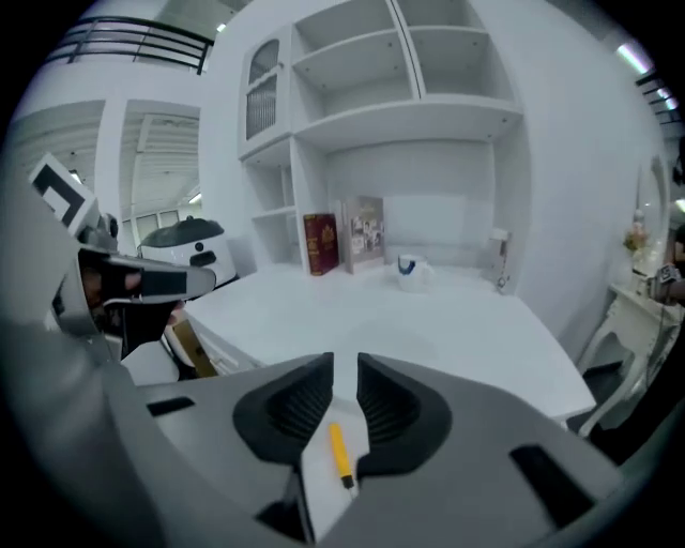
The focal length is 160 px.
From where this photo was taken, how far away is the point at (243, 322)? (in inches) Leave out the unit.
13.4

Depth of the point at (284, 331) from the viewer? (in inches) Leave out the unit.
12.3

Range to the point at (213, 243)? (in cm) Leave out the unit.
82.3

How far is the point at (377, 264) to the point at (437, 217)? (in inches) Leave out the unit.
12.3

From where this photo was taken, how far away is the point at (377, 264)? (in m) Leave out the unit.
0.659

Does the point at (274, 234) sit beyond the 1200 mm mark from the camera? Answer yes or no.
No.

